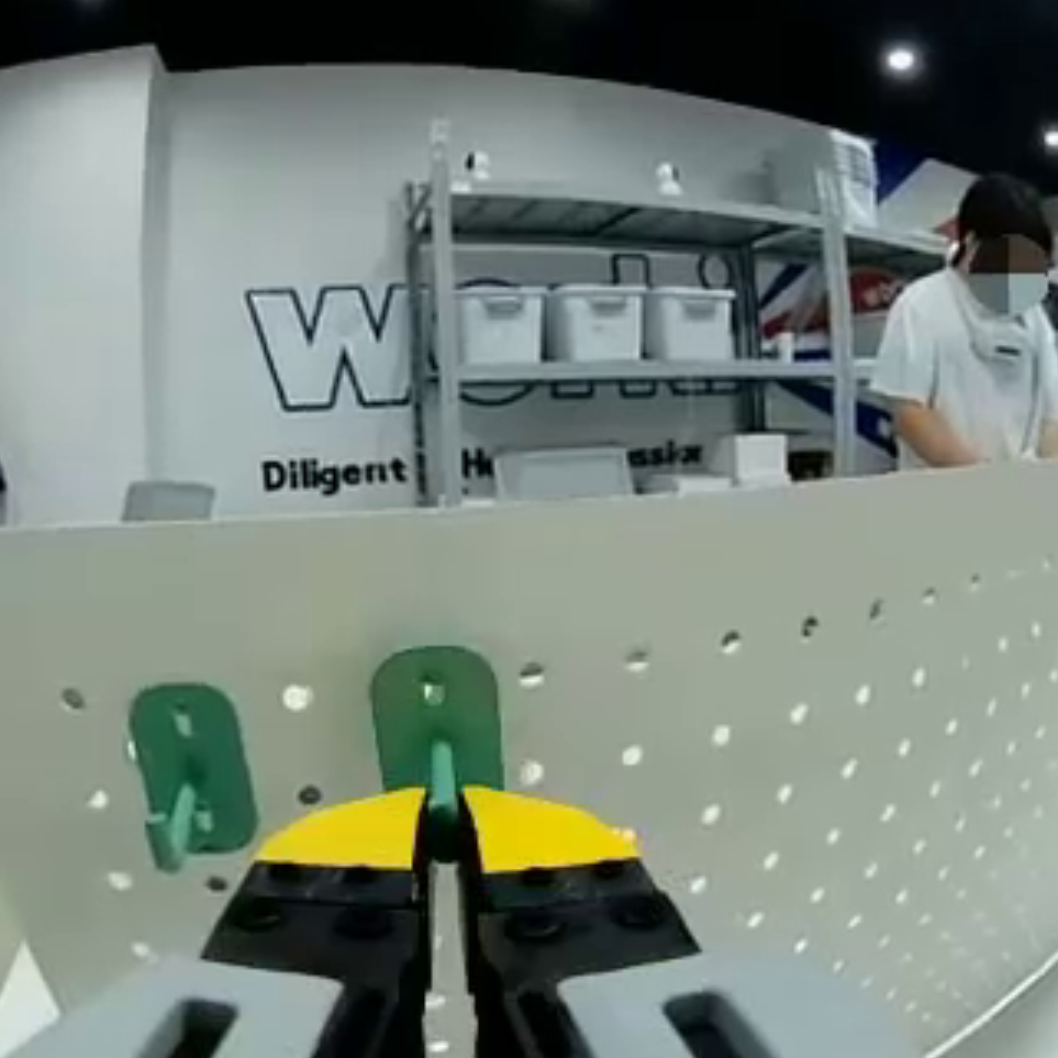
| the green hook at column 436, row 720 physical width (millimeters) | 23 |
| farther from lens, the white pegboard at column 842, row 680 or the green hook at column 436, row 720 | white pegboard |
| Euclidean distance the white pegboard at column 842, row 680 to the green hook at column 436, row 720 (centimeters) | 12.1 |
